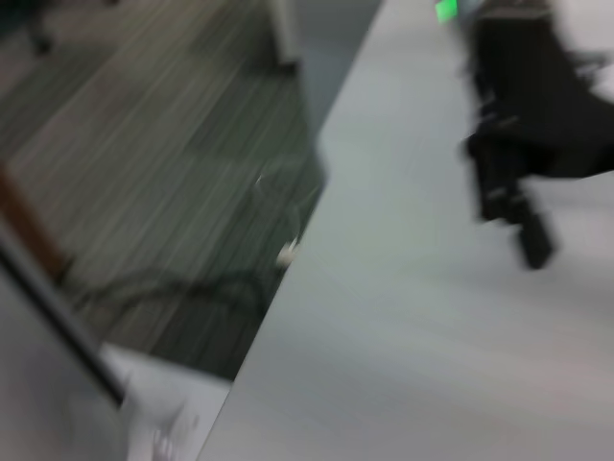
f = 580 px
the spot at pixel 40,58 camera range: 2148 mm
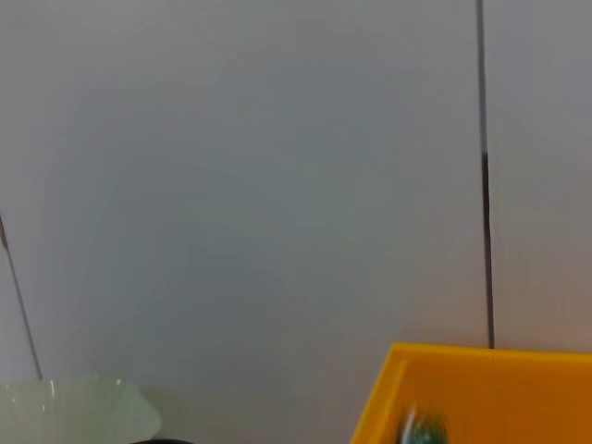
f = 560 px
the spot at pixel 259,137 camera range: 370 mm
